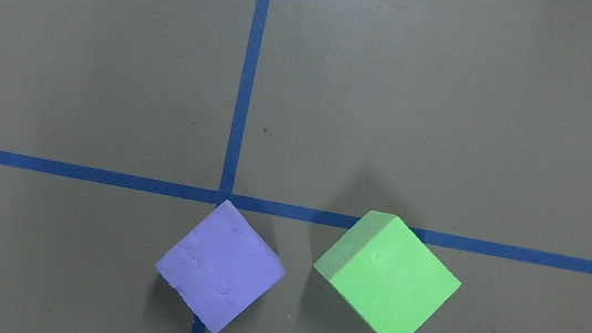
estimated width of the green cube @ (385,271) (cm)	7.7
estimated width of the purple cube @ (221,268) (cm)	6.1
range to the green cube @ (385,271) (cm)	31.9
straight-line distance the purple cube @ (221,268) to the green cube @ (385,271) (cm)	10.3
